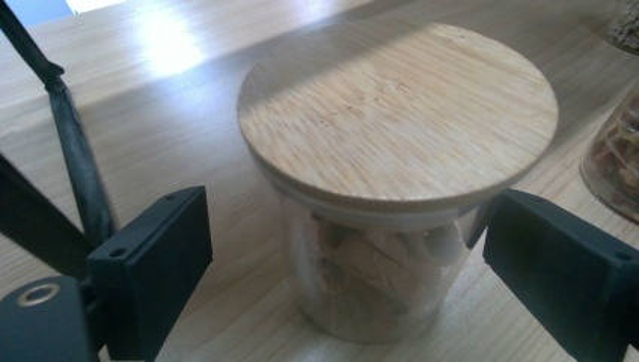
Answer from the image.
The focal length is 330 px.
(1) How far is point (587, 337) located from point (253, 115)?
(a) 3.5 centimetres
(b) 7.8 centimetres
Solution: b
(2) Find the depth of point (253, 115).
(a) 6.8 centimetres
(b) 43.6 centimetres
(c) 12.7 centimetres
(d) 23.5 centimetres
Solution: a
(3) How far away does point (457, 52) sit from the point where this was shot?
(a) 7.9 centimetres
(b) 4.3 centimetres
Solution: a
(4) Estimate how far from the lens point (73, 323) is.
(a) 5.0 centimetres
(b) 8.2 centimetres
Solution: a
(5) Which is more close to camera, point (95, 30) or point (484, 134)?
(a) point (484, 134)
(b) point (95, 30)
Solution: a
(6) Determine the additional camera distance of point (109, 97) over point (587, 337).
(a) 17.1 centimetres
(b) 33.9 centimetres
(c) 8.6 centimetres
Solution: a
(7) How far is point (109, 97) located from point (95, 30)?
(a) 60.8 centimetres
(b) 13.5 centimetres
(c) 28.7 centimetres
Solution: b
